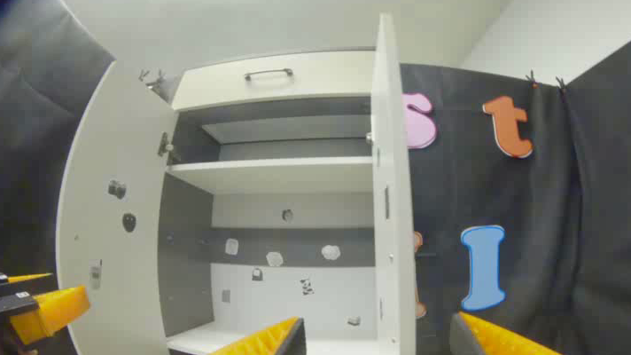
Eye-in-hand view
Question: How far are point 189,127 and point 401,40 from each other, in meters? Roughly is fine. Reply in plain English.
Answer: The distance from point 189,127 to point 401,40 is 1.87 m.

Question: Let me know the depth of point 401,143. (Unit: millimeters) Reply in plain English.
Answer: From where the picture was taken, point 401,143 is about 263 mm away.

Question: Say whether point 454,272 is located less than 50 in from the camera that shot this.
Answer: Yep

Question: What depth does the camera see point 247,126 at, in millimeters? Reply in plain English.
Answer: Point 247,126 sits 744 mm from the camera.

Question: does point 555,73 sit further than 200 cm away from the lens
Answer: Nope

